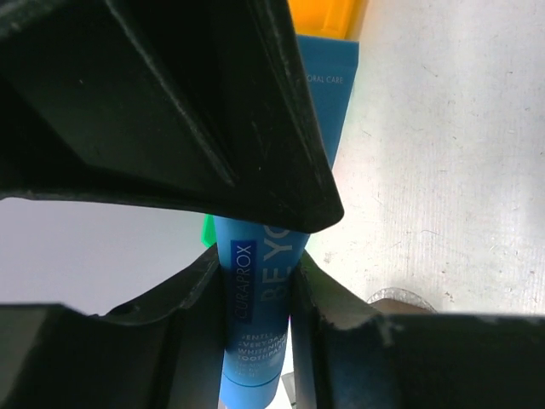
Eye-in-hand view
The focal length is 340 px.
Where along the depth axis is the spot at 390,247, counting from the camera? (Unit: centimeters) Roughly is fine.

41

Relative to the spot at 39,395, how far back does the spot at 33,130 sit? (Unit: centimeters) Roughly is fine.

3

Which is closer to where the photo was taken from, the spot at 424,283 or the spot at 95,180?

spot at 95,180

How far does the spot at 424,283 sit from the spot at 450,374? (Unit: centimeters) Roughly is fine.

39

Distance of the spot at 39,395 relative to the spot at 457,296? (Unit: centimeters) Roughly is fine.

40

At what distance from the camera does the spot at 457,296 appear? (Unit: centimeters) Roughly is fine.

35

